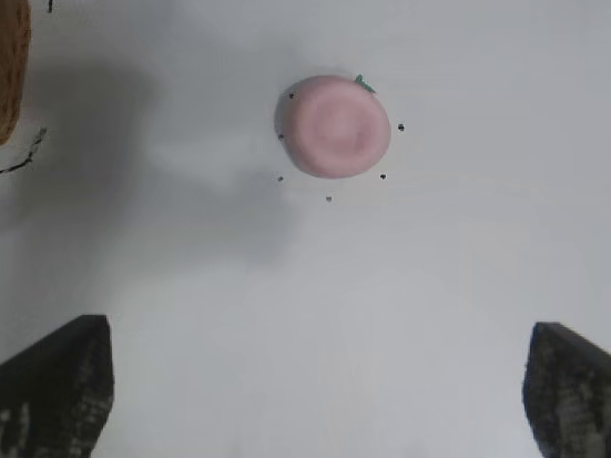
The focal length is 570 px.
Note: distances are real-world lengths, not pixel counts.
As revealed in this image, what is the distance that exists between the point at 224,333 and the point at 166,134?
0.139 m

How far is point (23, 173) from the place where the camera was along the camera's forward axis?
392 millimetres

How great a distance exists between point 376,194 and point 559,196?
4.58 inches

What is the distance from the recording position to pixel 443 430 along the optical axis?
0.348m

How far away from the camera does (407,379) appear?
1.159 feet

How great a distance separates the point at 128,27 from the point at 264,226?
6.81 inches

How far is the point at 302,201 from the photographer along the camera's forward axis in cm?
37.4

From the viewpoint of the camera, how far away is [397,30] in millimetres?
385

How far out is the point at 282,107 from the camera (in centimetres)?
38.3

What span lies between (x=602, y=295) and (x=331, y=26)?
249 millimetres

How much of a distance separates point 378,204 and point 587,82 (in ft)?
0.523

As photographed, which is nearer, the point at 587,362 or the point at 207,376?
the point at 587,362

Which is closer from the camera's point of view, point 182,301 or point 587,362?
point 587,362

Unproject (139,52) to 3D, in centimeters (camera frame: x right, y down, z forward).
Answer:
(-11.5, -12.3, 39.7)

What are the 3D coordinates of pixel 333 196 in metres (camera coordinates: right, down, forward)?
(0.018, -0.021, 0.373)

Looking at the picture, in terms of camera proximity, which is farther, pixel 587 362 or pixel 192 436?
pixel 192 436

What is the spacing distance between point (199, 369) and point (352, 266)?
116mm

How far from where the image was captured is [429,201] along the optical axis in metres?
0.367

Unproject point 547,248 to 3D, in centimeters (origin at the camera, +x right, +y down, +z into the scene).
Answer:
(15.3, 1.3, 35.8)

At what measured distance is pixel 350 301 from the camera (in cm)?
36.3

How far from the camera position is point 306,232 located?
37.1 centimetres
